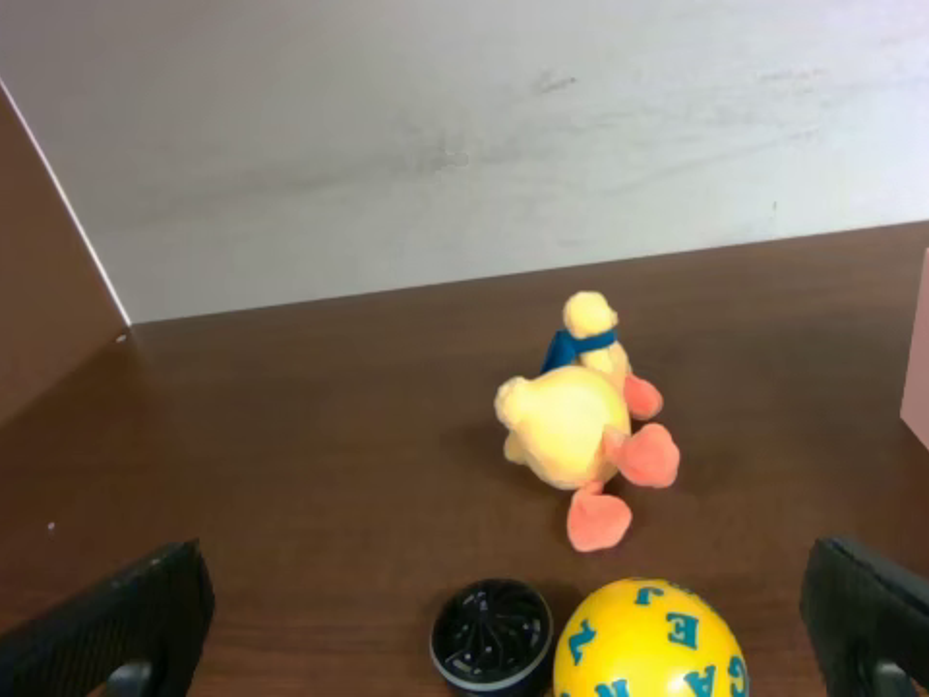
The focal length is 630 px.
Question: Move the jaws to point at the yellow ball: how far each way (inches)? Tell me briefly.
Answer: 1.8 inches to the right and 4.2 inches down to line up with the yellow ball.

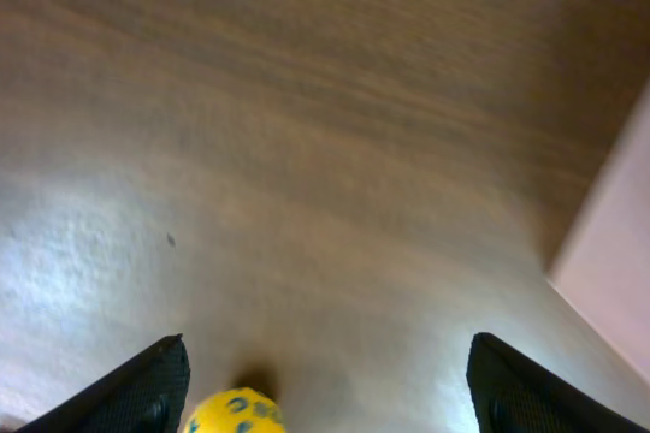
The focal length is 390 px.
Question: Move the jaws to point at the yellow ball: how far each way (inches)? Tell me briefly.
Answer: 2.2 inches to the left and 5.5 inches down to line up with the yellow ball.

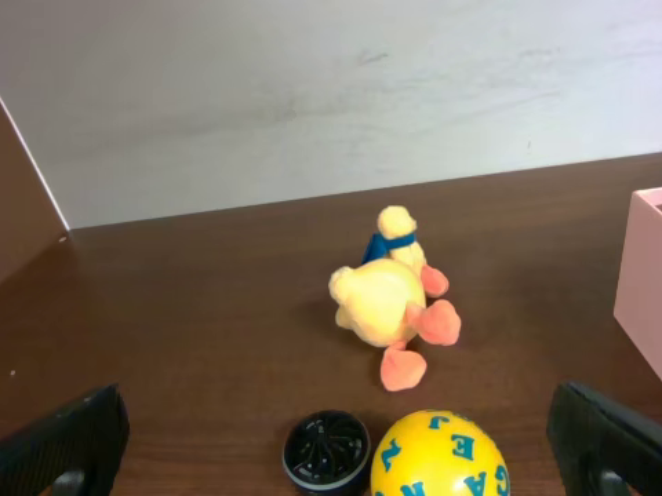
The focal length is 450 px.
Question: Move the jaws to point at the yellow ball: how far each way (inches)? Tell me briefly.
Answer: 1.8 inches to the right and 4.2 inches down to line up with the yellow ball.

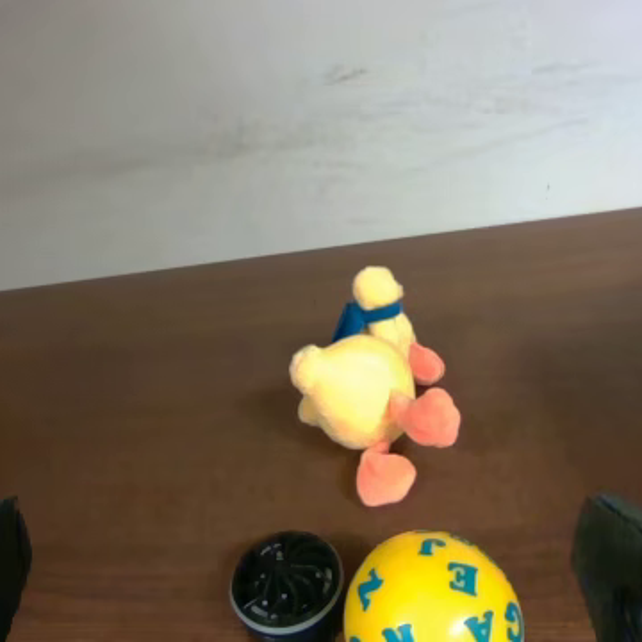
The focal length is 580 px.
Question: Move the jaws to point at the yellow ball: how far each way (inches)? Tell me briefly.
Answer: 1.8 inches to the right and 4.2 inches down to line up with the yellow ball.

